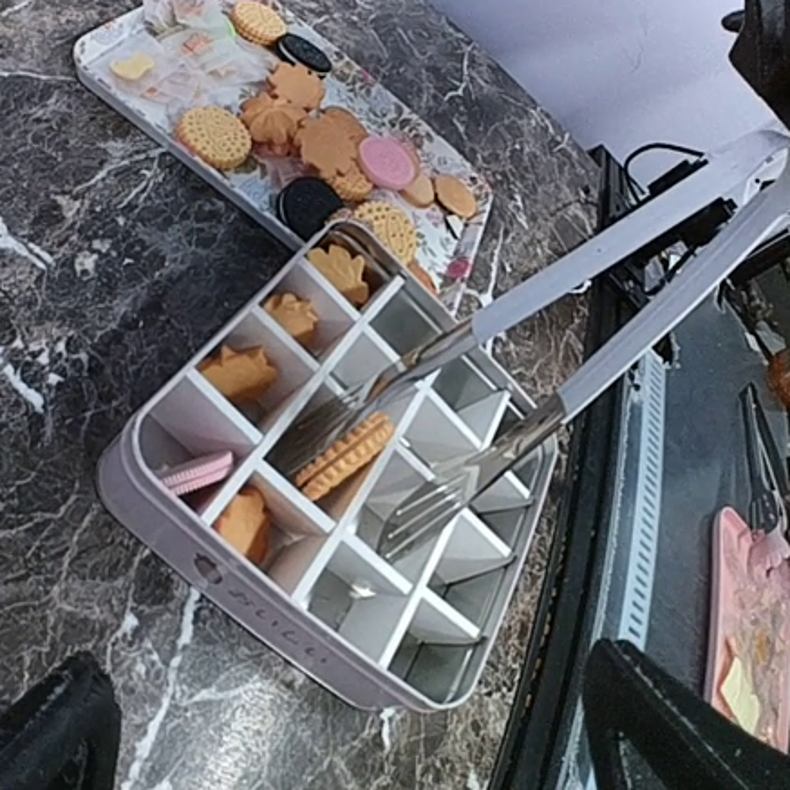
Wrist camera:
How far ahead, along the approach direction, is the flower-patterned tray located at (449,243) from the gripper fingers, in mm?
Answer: 389 millimeters
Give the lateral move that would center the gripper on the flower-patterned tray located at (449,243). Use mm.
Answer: 78 millimeters right
